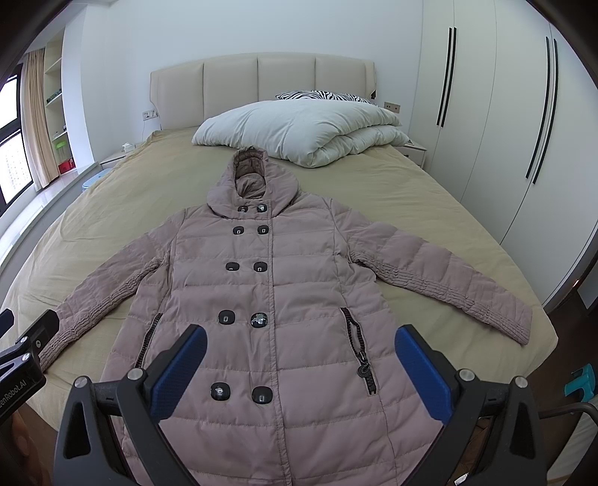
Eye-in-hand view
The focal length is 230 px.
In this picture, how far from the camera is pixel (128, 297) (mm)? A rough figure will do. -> 362
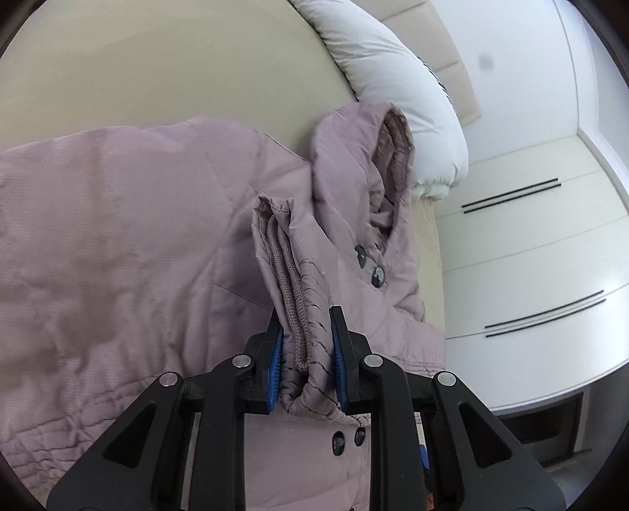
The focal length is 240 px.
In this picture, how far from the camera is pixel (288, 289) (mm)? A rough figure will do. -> 100
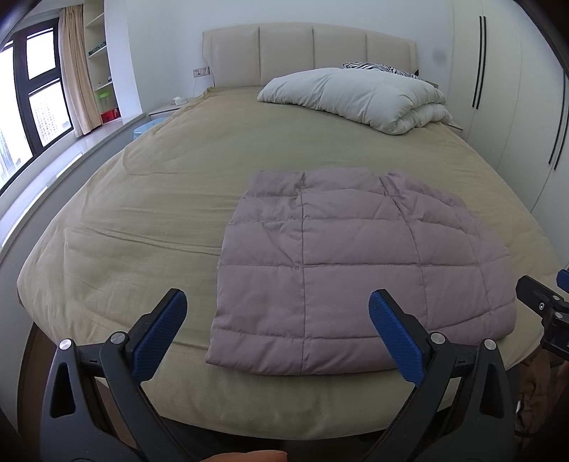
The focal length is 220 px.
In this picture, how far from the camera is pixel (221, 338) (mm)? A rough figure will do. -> 206
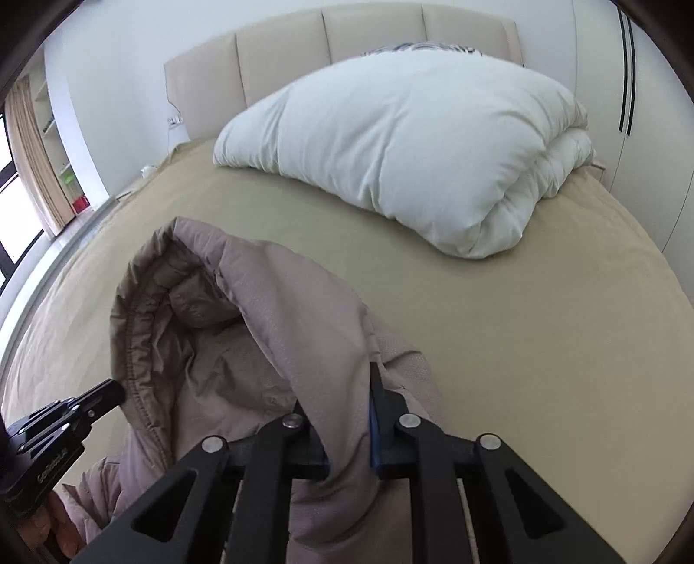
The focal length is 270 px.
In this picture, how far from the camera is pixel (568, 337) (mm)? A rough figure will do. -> 204
